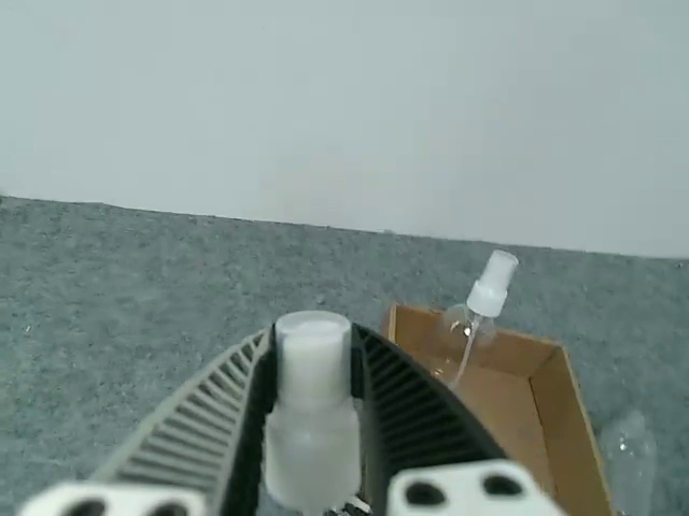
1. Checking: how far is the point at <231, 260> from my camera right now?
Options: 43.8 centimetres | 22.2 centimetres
43.8 centimetres
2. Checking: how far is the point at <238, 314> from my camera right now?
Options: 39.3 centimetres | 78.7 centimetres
39.3 centimetres
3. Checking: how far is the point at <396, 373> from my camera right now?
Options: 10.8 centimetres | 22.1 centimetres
10.8 centimetres
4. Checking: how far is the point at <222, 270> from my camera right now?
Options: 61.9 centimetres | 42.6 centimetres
42.6 centimetres
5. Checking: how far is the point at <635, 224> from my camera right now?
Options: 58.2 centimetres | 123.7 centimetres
58.2 centimetres
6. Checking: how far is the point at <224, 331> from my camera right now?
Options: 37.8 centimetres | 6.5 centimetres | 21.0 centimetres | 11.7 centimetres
37.8 centimetres
